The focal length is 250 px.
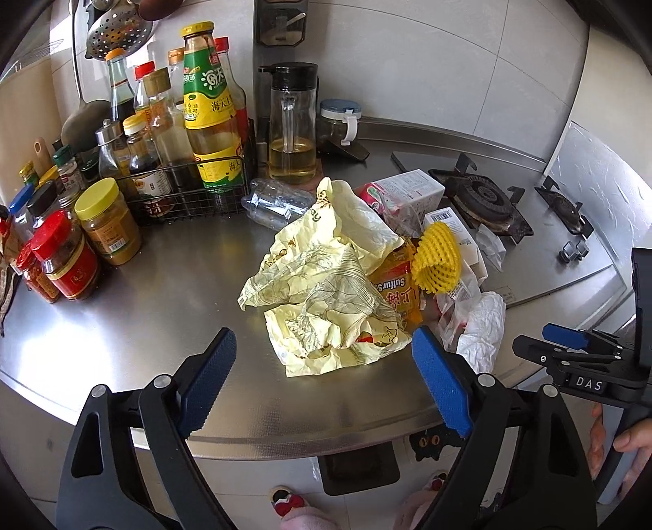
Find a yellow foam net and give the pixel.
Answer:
(438, 261)

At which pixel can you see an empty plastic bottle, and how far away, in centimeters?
[277, 204], 29.0 centimeters

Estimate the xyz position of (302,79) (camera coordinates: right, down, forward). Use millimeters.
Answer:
(-31, -241, 265)

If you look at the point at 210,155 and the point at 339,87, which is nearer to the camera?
the point at 210,155

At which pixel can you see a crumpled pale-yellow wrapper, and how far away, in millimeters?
(326, 281), 161 millimeters

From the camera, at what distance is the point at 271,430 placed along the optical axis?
179 millimetres

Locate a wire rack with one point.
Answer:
(191,195)

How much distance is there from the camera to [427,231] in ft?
0.791

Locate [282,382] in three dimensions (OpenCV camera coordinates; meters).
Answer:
(-0.040, 0.110, 0.209)

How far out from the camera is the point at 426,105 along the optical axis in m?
0.511

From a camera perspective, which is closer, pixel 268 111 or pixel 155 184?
pixel 155 184

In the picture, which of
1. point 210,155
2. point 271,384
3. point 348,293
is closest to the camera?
point 348,293

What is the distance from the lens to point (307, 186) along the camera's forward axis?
0.390 m

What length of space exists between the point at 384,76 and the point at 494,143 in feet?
1.435

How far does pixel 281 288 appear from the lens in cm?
23.1

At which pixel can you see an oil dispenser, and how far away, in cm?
(291, 122), 30.9 cm

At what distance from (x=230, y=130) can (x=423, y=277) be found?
27.3 centimetres

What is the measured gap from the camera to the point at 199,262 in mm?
287

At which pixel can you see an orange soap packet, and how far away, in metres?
[397,285], 0.233 metres

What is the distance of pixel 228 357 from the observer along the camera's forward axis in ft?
0.341

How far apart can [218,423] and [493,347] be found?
0.923ft

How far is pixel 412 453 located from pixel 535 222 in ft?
3.080

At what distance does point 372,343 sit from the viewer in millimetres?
192
